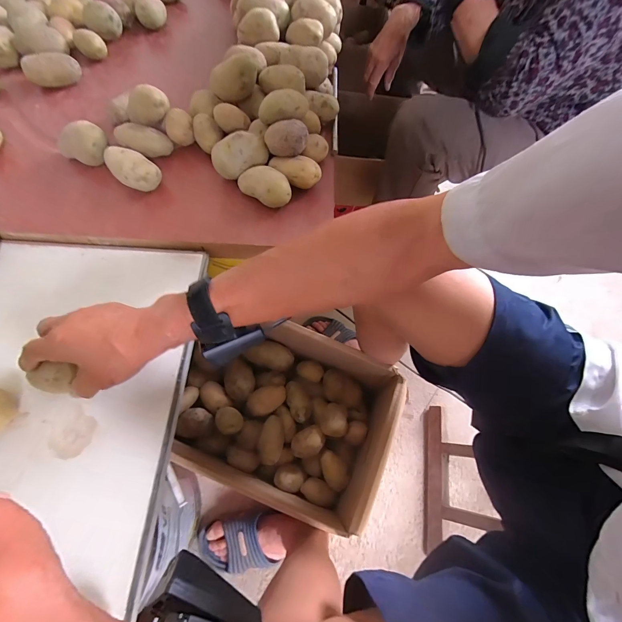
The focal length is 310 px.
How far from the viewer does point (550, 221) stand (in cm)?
18.8

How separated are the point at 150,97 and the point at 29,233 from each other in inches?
10.34

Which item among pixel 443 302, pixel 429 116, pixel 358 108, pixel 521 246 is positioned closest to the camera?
pixel 521 246

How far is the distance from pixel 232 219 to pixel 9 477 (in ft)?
1.30

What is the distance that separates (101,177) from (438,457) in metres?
0.83

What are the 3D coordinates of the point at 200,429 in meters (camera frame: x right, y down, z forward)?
(-0.219, 0.235, 0.620)

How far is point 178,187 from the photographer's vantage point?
19.21 inches

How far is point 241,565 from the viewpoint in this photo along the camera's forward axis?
23.45 inches

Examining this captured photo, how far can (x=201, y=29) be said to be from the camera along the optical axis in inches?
28.18

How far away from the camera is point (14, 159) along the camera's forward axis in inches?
20.02

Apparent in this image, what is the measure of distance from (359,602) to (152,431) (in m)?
0.28

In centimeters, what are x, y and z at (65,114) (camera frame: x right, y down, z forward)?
(-42.0, -33.6, 53.6)

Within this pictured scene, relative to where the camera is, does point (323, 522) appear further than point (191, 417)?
No

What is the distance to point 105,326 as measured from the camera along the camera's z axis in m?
0.29

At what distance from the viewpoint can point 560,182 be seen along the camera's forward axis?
18.0cm

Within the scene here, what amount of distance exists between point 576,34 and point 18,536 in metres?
0.77

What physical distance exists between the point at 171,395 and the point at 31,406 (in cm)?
15.2

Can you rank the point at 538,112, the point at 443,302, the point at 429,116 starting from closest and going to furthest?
1. the point at 443,302
2. the point at 429,116
3. the point at 538,112

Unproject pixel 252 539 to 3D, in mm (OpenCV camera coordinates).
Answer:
(-111, 433, 595)

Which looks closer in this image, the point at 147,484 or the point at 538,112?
the point at 147,484

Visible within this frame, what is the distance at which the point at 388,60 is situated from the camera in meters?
0.69

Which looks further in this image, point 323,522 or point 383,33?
point 383,33

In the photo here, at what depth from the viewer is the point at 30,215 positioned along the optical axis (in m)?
0.46
